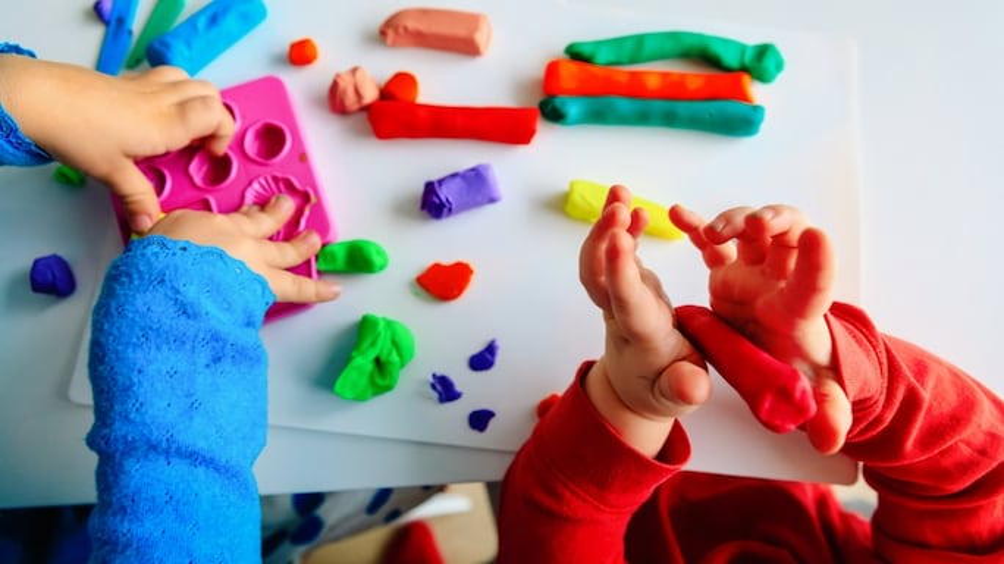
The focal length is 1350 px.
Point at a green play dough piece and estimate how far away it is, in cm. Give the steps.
Location: (683, 49)
Endpoints: (567, 46), (783, 58)
Size in the image = sqrt((783 - 567)^2 + (58 - 46)^2) = 216 px
Actual size: about 12.9 cm
Depth = focal length * actual size / size in the image = 1350 * 12.9 / 216 = 80.6 cm
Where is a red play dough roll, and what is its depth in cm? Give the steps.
Location: (452, 122)
Endpoints: (369, 118), (536, 125)
Size in the image = sqrt((536 - 369)^2 + (125 - 118)^2) = 167 px
Actual size: about 9.8 cm
Depth = focal length * actual size / size in the image = 1350 * 9.8 / 167 = 79.2 cm
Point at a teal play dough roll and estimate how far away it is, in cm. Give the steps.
Location: (655, 113)
Endpoints: (540, 107), (761, 119)
Size in the image = sqrt((761 - 540)^2 + (119 - 107)^2) = 221 px
Actual size: about 12.9 cm
Depth = focal length * actual size / size in the image = 1350 * 12.9 / 221 = 78.8 cm
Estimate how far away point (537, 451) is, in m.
0.737
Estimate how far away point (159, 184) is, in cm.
78.6
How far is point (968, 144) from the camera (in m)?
0.805
